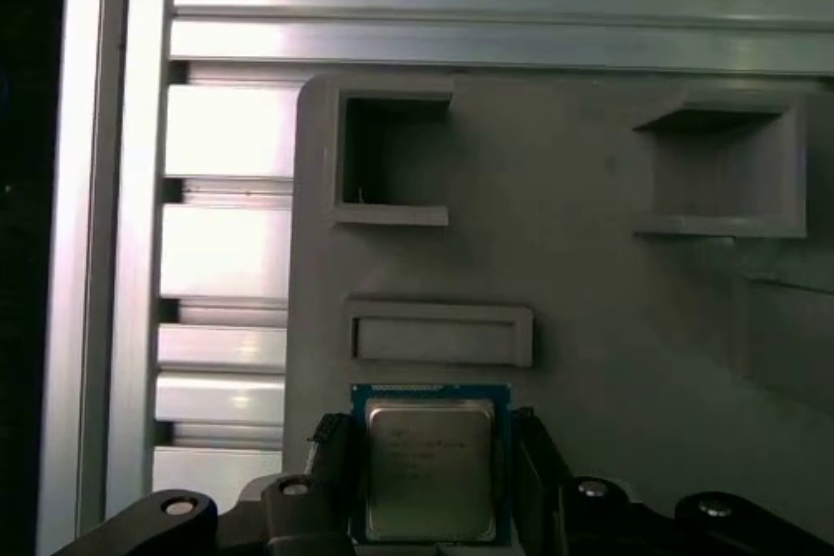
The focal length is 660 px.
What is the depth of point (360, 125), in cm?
19.7
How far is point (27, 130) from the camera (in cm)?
108.8
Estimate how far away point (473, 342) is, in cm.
19.9
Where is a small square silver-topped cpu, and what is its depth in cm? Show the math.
Pixel: (431, 445)
Endpoints: (429, 400), (431, 539)
Apparent size = √((431 − 429)² + (539 − 400)²) = 139 px
Real size ≈ 3.1 cm
Depth = focal length × real size / apparent size = 660 × 3.1 / 139 = 14.7 cm
